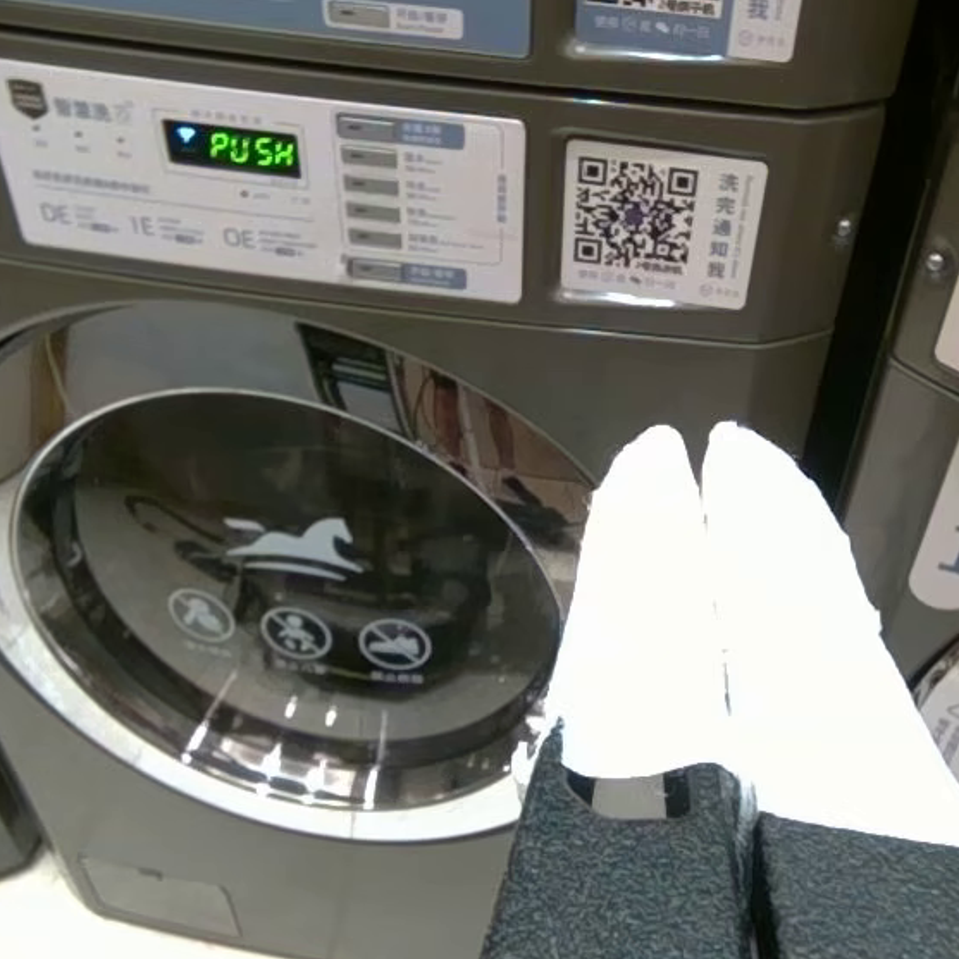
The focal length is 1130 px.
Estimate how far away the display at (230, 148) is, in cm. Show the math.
Physical size ≈ 6.7 cm
Opposite edges: (165, 140), (300, 157)
Size in pixels = √((300 − 165)² + (157 − 140)²) = 136 px
Distance from the camera = focal length × physical size ÷ size in pixels = 1130 × 6.7 ÷ 136 = 55.7 cm
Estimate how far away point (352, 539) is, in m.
0.749
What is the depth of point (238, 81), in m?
0.525
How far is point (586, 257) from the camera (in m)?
0.573
